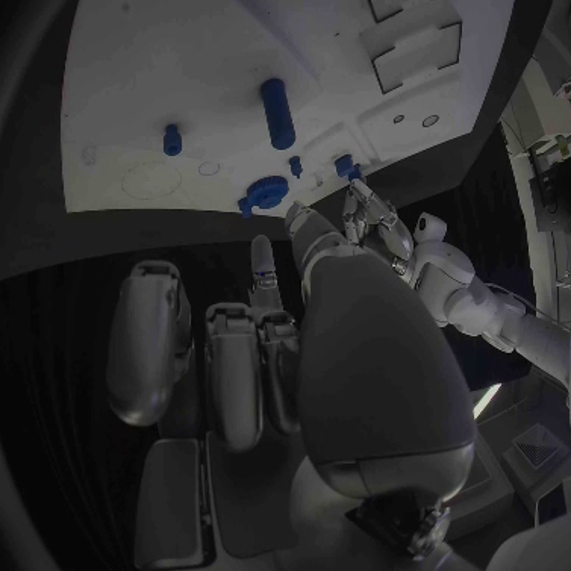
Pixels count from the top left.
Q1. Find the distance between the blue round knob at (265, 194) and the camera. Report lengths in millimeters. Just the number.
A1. 279

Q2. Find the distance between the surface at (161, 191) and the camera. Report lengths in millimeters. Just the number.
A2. 210

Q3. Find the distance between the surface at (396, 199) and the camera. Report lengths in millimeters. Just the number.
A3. 540

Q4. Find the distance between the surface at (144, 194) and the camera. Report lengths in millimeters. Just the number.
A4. 201

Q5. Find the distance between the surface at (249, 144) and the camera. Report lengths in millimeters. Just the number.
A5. 174

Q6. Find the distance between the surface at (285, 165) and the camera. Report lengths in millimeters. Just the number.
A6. 251

